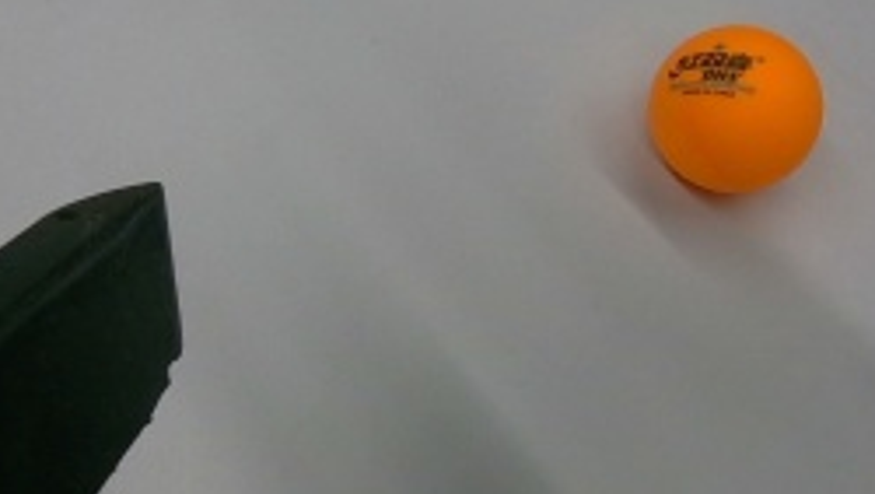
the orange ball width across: 1.5 in
